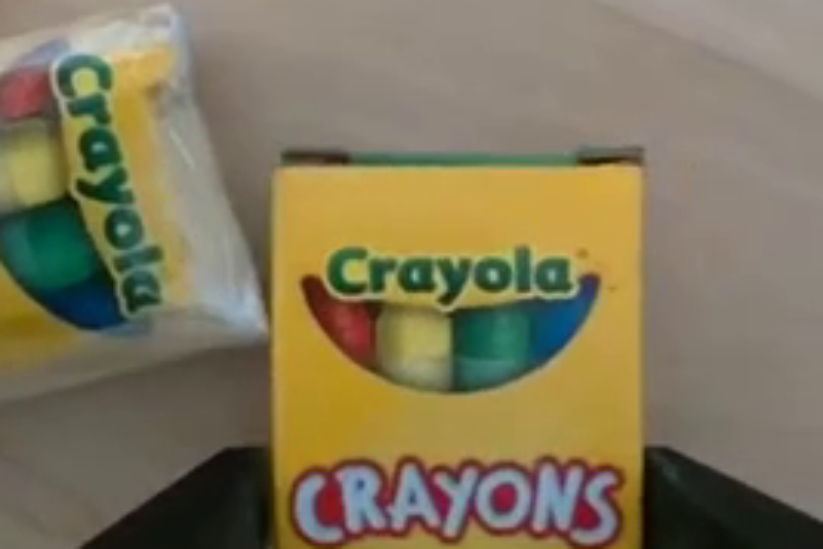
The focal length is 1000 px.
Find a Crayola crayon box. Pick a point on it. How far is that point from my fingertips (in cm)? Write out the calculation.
Where the fingertips would meet: pixel (443, 486), depth: about 10.9 cm
Crayola crayon box: pixel (454, 260), depth: about 9.2 cm
Ahead = object depth - fingertip depth = 9.2 - 10.9 = -1.7 cm
Right of the fingertips: about -0.1 cm
Down from the fingertips: about -2.4 cm
Straight-line distance = sqrt(ahead^2 + right^2 + down^2) = sqrt((-1.7)^2 + (-0.1)^2 + (-2.4)^2) = 2.9 cm
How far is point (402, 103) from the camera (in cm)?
9.5
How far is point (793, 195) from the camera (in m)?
0.096
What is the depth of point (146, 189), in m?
0.088
